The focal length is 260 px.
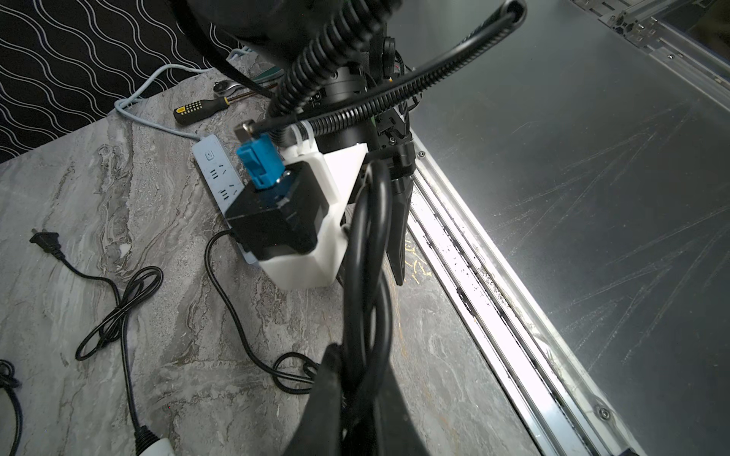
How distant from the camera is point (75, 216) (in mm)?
422

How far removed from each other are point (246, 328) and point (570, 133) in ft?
1.759

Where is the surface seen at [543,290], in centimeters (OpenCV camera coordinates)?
(22.7, 8.8, 31.6)

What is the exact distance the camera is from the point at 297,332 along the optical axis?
0.327 meters

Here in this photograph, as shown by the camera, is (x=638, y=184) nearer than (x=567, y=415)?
No

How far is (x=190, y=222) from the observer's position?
1.306 ft

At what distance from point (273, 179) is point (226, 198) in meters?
0.313

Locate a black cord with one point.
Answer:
(365, 244)

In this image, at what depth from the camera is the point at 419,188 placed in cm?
38.3

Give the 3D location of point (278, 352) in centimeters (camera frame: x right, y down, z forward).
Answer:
(-10.2, 16.2, 32.1)

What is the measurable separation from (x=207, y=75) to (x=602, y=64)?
2.368ft

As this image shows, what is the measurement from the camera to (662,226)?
329 millimetres

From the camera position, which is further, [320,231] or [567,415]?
[567,415]

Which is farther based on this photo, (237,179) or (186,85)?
(186,85)

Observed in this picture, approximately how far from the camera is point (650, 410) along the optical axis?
267 millimetres

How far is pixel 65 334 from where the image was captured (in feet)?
1.156

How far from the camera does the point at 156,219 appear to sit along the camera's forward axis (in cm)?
40.5

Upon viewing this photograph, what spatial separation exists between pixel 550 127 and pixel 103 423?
0.711 m
